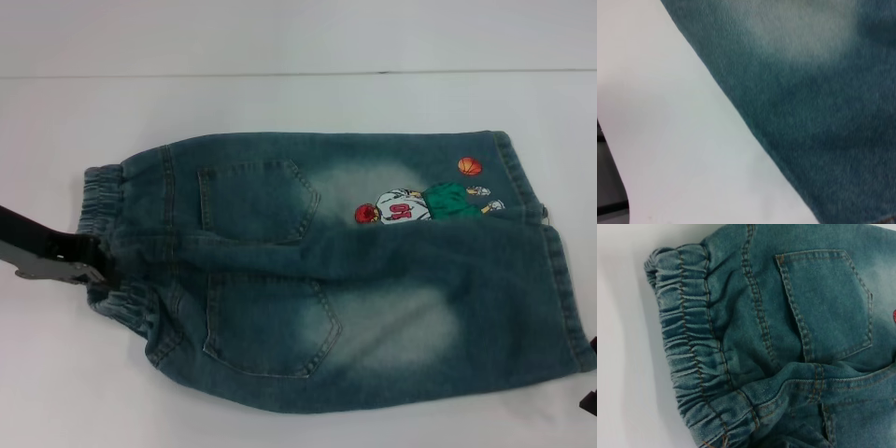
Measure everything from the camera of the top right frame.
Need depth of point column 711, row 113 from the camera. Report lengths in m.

0.237 metres.

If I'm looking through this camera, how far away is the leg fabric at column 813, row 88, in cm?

20.4 centimetres.

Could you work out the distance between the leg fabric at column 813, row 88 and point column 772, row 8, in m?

0.065 metres.

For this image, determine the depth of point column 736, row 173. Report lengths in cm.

22.4 centimetres.

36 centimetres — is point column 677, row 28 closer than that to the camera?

Yes.

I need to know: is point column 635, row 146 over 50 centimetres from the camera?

No.

